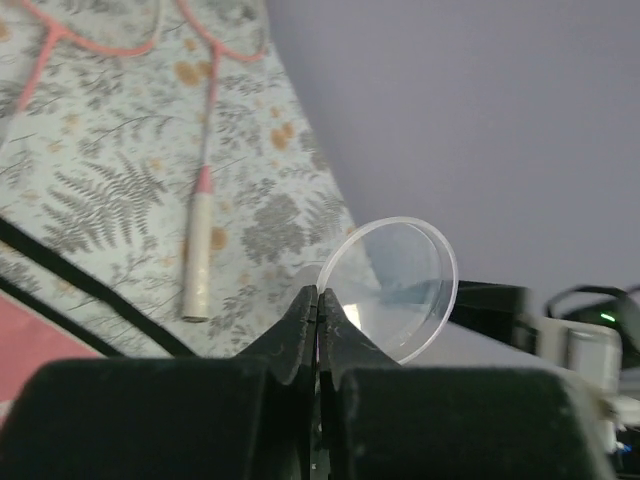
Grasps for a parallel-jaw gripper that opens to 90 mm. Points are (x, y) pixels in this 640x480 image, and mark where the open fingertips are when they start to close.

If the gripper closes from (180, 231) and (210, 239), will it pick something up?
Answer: Yes

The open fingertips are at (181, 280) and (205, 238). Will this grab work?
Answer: No

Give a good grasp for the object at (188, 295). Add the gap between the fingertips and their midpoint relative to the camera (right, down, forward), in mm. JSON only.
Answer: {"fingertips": [[168, 260], [216, 256]], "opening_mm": 67, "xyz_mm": [-157, 18, 478]}

